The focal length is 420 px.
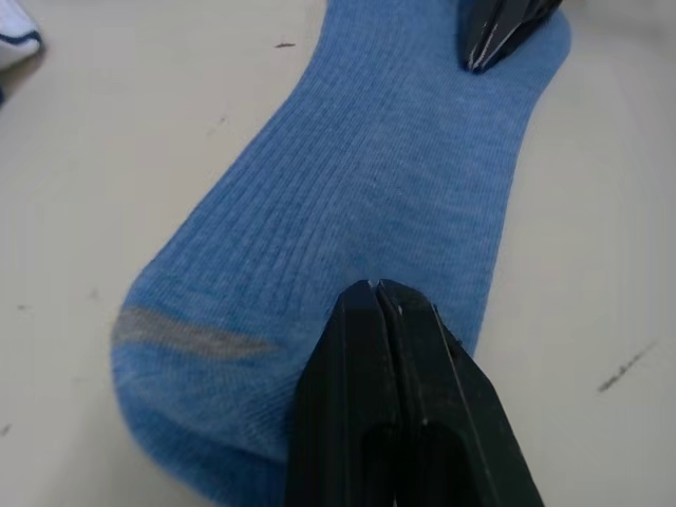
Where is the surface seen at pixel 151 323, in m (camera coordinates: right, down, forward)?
(-0.039, 0.015, 0.088)

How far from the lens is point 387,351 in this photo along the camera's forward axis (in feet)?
0.216

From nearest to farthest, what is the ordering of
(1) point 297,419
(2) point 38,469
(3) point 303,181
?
(1) point 297,419 < (2) point 38,469 < (3) point 303,181

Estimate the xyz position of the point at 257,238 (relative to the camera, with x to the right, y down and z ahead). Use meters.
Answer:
(-0.019, -0.004, 0.100)

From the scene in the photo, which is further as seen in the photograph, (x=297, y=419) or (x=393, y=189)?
(x=393, y=189)

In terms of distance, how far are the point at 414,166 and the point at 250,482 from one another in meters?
0.089

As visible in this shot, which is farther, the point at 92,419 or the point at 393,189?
the point at 393,189

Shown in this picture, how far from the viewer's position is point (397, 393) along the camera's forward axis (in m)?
0.061

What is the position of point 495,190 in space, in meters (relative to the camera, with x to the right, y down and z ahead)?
(0.045, -0.018, 0.119)

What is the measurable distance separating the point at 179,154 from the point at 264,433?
0.089 m

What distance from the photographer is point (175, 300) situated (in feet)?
0.296

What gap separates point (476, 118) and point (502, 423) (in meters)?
0.102

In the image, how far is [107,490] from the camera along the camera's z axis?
0.079 metres

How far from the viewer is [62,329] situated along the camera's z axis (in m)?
0.095

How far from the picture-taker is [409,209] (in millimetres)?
113

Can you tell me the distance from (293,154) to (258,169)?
1.1 centimetres

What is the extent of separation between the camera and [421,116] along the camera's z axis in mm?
131

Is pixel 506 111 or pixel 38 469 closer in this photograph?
pixel 38 469

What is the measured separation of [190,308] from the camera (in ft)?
0.291

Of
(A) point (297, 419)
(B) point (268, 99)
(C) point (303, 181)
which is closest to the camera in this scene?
(A) point (297, 419)

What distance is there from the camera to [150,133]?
134 millimetres

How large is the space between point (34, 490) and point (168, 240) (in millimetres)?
57

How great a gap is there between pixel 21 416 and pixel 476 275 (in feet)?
0.353
